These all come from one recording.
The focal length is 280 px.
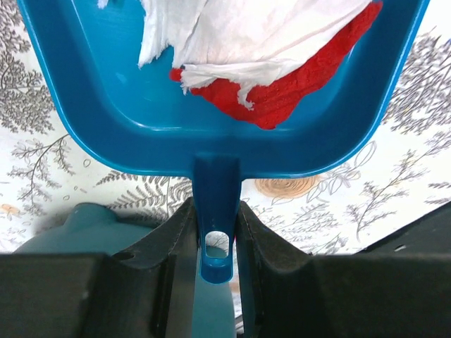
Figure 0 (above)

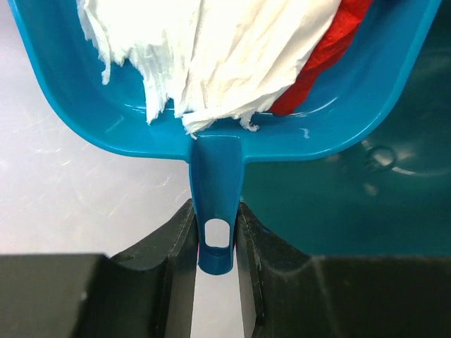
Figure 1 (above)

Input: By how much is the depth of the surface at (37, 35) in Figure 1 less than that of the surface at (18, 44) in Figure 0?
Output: 1.5 inches
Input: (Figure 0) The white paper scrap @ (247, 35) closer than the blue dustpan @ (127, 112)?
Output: yes
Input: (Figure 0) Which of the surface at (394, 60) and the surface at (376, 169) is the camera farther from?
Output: the surface at (376, 169)
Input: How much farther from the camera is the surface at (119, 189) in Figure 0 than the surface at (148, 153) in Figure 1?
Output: 3.9 inches
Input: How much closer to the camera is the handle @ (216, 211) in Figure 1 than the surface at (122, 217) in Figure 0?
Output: 4.1 inches
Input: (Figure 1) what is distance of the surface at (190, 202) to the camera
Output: 5.2 inches
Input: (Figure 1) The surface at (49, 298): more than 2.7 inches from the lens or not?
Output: no
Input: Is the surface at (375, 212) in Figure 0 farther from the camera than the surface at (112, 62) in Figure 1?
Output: yes
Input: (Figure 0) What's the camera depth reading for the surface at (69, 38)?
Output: 4.0 inches
